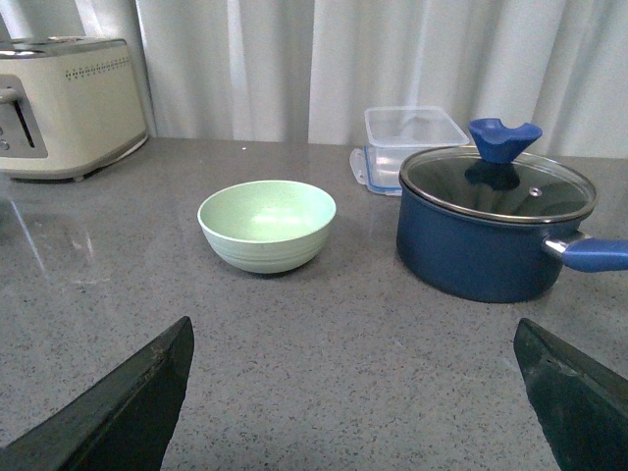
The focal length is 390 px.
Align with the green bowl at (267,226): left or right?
Left
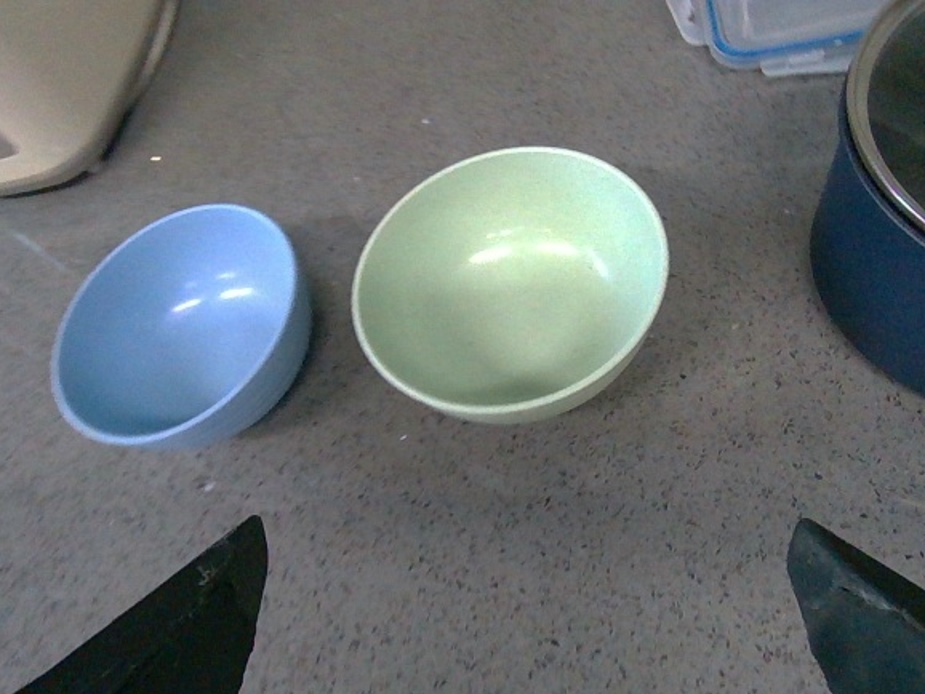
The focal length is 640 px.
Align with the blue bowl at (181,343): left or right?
Left
